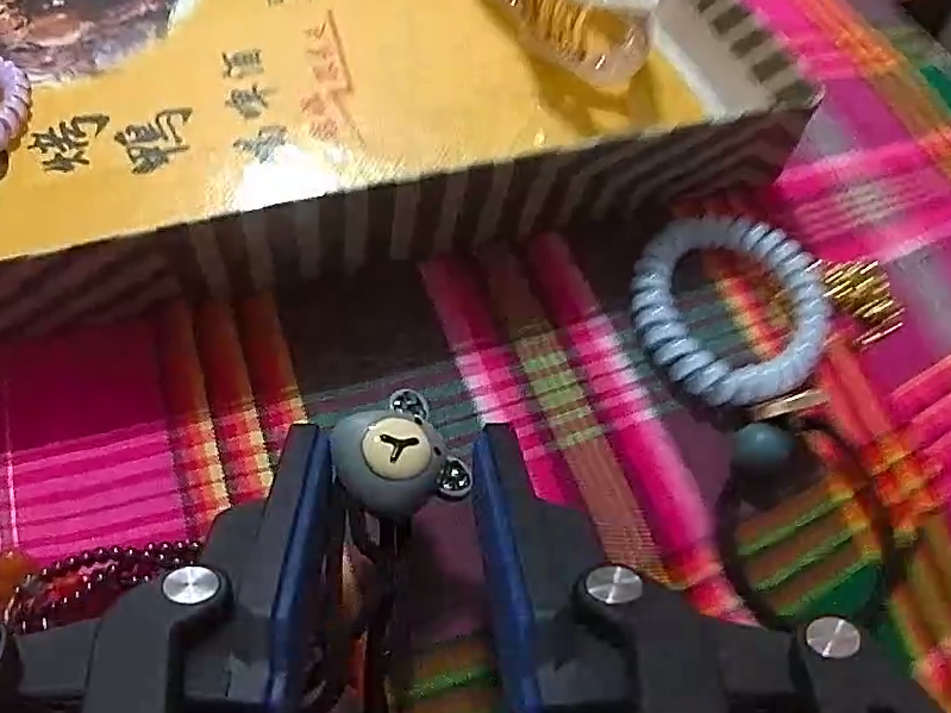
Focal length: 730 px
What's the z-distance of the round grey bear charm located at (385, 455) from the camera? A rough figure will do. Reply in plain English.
Measured from the camera, the round grey bear charm located at (385, 455) is 12 centimetres away.
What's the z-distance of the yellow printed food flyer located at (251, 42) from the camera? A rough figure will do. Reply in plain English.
Measured from the camera, the yellow printed food flyer located at (251, 42) is 23 centimetres away.
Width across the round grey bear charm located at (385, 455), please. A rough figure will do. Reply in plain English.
The width of the round grey bear charm located at (385, 455) is 2 centimetres.
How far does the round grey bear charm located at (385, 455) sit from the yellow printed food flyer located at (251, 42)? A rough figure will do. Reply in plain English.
The distance separating the yellow printed food flyer located at (251, 42) and the round grey bear charm located at (385, 455) is roughly 16 centimetres.
